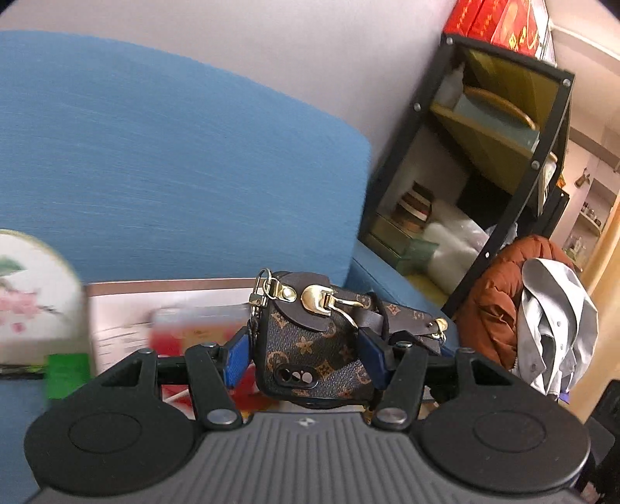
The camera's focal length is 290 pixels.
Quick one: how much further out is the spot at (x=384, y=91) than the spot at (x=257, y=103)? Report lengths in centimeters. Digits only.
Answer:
16.0
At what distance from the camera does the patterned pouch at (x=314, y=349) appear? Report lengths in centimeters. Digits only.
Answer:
13.6
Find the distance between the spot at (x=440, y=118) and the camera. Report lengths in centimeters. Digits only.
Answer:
49.6
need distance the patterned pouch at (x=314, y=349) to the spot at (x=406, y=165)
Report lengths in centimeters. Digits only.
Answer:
54.8
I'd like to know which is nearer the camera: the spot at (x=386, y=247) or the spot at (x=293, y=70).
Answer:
spot at (x=293, y=70)
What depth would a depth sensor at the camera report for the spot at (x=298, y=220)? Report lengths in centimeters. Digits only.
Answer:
37.2
